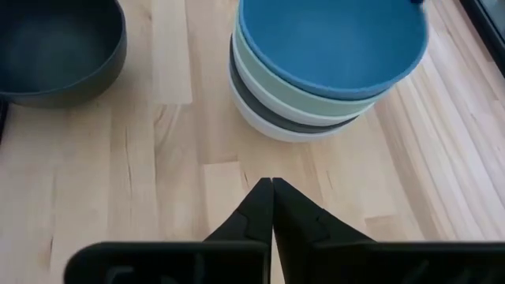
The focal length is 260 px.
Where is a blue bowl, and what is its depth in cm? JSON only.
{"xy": [342, 46], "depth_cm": 24.8}
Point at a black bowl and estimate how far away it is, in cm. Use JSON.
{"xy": [64, 35], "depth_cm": 28.6}
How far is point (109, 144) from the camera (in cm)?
27.4
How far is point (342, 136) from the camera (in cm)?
33.0
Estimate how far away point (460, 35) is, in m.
0.456
